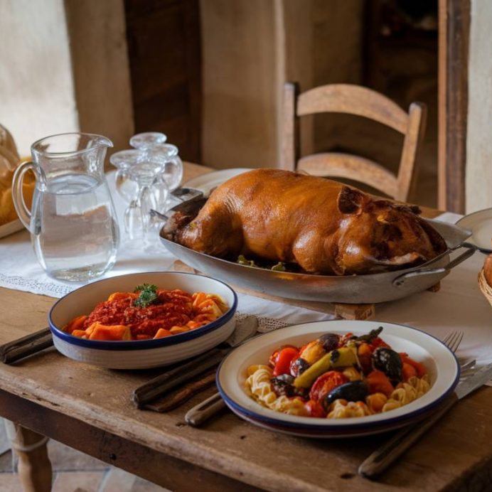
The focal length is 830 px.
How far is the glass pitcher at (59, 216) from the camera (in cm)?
142.9
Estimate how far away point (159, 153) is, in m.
1.766
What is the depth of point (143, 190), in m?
1.660
